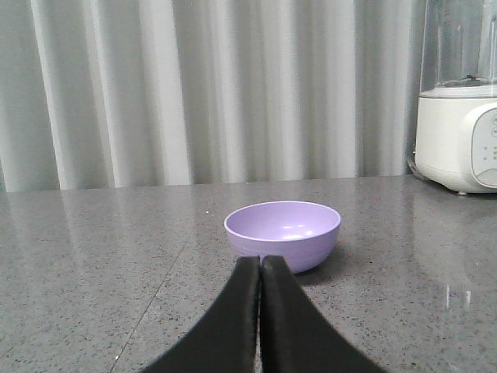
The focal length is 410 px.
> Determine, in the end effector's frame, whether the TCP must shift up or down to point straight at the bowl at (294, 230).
Go down.
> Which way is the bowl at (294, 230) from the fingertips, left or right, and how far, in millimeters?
Around 43 mm to the right.
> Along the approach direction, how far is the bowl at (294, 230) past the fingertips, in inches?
13.9 in forward.
